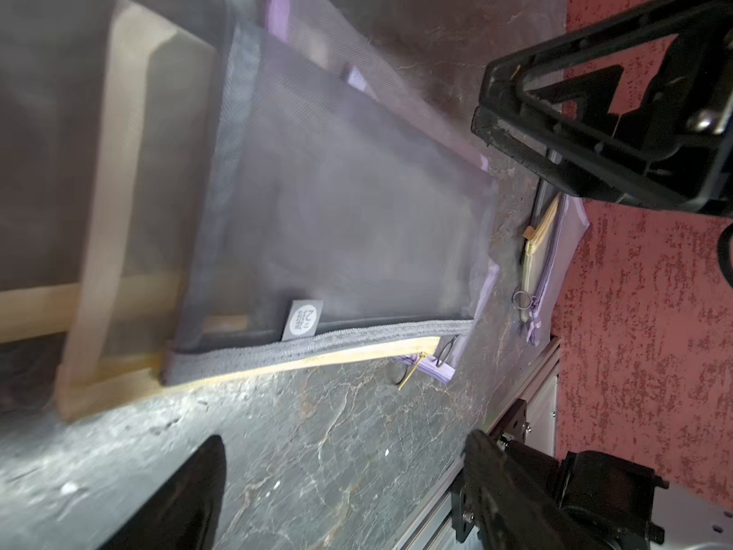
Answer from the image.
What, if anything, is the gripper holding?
The gripper does not appear to be holding anything.

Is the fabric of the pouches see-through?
Yes, the mesh fabric is see-through.

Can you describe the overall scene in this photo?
Several mesh pouches in grey, lilac and cream lie on a dark, marble-patterned surface. A textured red surface runs along the right side, and black mechanical parts show at the right and along the bottom edge.

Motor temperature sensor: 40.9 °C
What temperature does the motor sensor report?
40.9 °C

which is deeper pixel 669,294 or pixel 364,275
Pixel 669,294.

